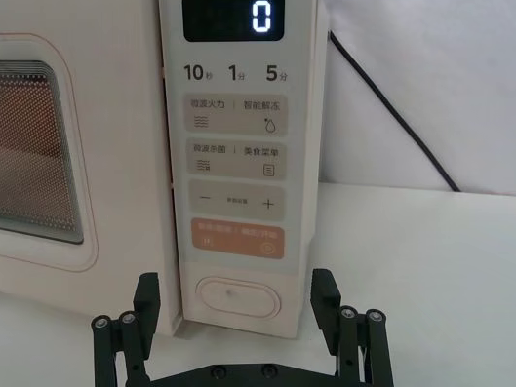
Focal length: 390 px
wide cream button pixel:
242,302
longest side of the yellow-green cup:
not found
